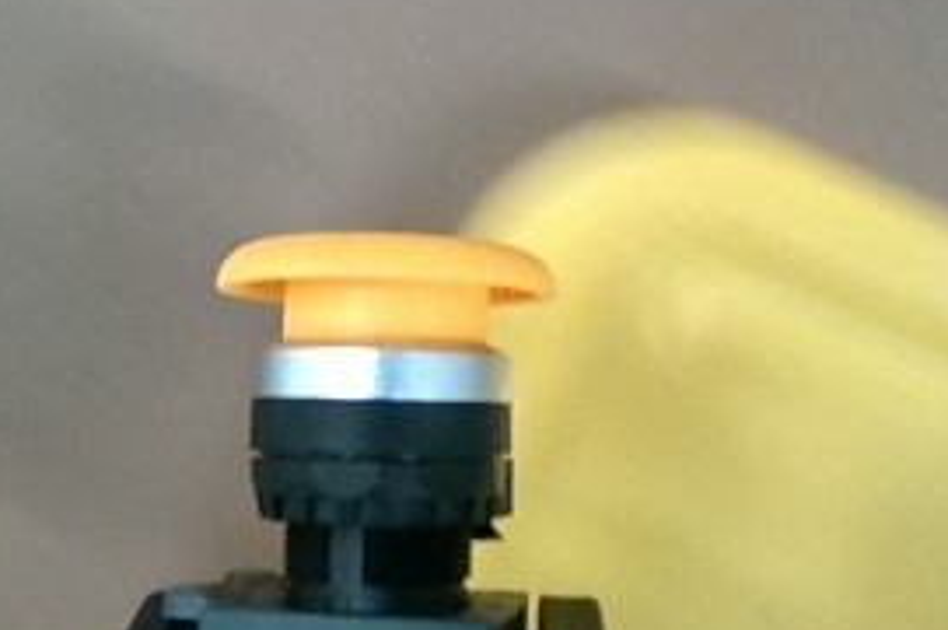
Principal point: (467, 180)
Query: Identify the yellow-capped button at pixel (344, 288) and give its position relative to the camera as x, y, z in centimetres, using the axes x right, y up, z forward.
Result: -1.3, -1.2, 14.8
